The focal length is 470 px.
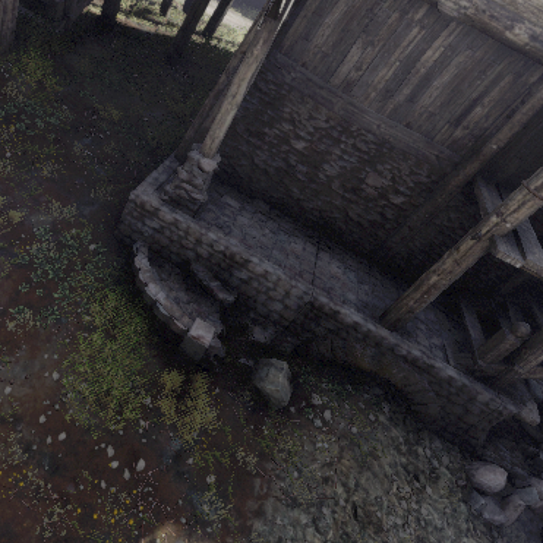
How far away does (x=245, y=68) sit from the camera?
25.1ft

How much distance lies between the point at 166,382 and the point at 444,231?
689 cm

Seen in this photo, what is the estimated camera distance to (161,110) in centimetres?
1255

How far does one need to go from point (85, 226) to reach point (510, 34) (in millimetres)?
8590

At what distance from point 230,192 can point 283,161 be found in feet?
4.57

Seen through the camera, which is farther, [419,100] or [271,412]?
[419,100]

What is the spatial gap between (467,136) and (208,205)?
5359mm

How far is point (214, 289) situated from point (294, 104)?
13.9ft

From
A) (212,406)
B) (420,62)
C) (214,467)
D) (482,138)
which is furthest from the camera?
(482,138)

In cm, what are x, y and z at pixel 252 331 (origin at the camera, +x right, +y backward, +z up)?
(-46, -961, -115)

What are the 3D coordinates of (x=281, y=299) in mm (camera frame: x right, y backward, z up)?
(120, -9383, -490)

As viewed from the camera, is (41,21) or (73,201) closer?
(73,201)

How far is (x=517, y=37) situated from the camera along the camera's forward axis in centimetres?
863

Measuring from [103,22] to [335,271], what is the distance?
10366mm

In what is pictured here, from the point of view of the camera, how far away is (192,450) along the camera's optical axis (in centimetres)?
777

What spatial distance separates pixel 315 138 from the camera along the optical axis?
10.1 m

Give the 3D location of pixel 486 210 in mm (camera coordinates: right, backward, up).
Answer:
(3736, -9063, 1170)

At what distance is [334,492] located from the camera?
8698mm

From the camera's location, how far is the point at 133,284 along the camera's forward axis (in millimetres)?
8731

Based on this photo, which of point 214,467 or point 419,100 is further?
point 419,100

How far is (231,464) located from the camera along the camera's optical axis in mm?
7847

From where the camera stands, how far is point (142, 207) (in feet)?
28.7

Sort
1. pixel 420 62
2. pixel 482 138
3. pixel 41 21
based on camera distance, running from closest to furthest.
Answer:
pixel 420 62, pixel 482 138, pixel 41 21
